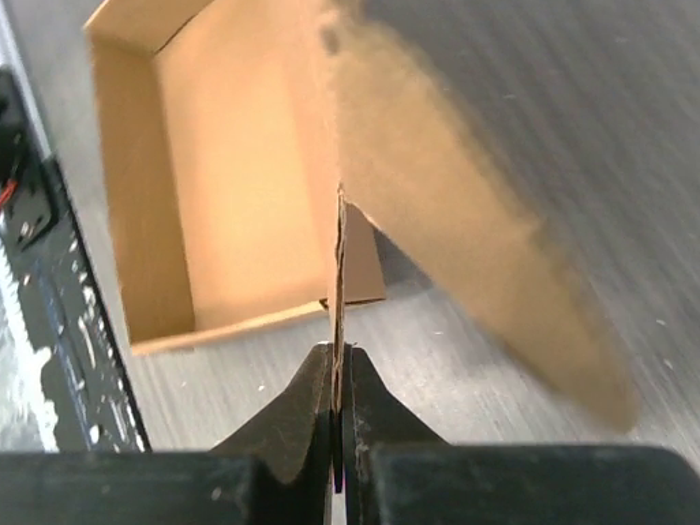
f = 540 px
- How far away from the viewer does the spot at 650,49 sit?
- approximately 28.9 centimeters
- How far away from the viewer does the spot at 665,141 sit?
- approximately 28.2 centimeters
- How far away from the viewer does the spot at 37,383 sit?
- approximately 51.2 centimeters
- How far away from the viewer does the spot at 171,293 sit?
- approximately 41.1 centimeters
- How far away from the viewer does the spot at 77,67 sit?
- approximately 52.2 centimeters
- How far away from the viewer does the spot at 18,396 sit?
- approximately 52.6 centimeters
